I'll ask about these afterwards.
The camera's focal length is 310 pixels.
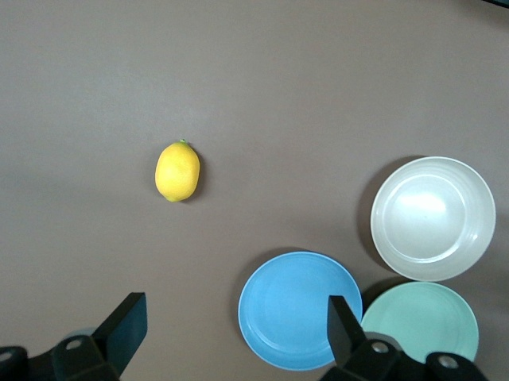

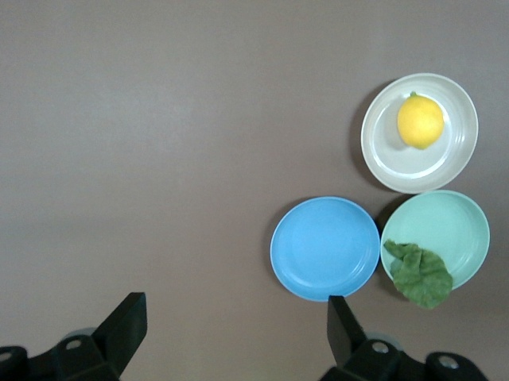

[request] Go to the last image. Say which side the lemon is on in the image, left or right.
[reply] right
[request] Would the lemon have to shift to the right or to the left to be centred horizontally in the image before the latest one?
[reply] right
